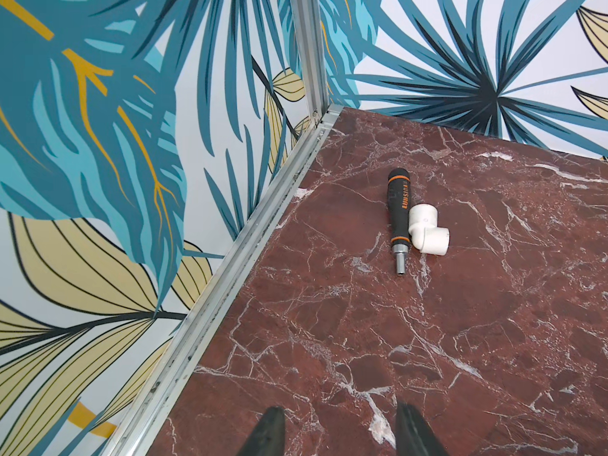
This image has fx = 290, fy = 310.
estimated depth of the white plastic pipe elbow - 367 millimetres.
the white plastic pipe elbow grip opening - 50 millimetres.
